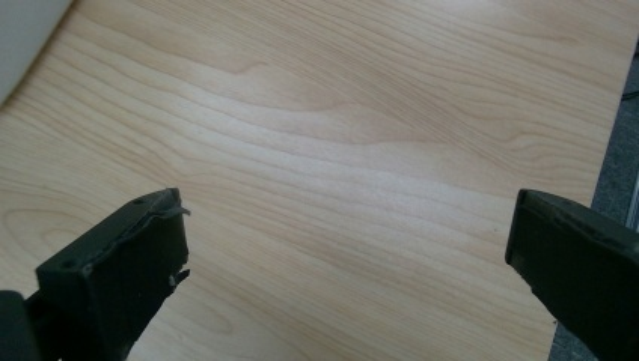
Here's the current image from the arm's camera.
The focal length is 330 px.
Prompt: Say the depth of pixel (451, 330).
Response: ~162 millimetres

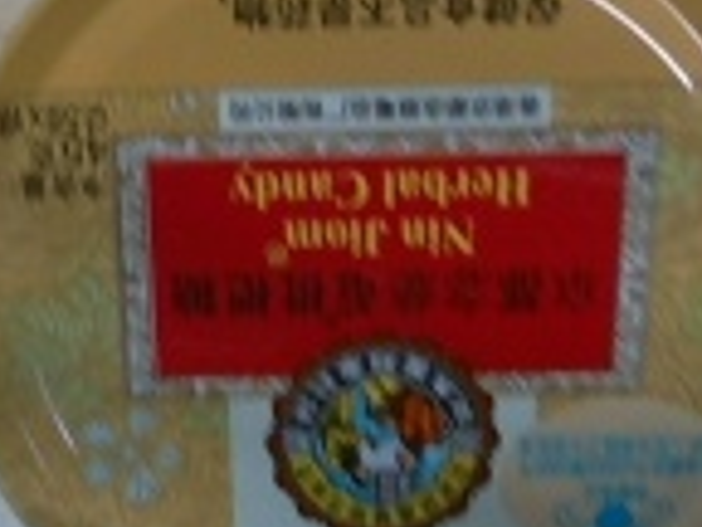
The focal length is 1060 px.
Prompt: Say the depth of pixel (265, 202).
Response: ~80 millimetres

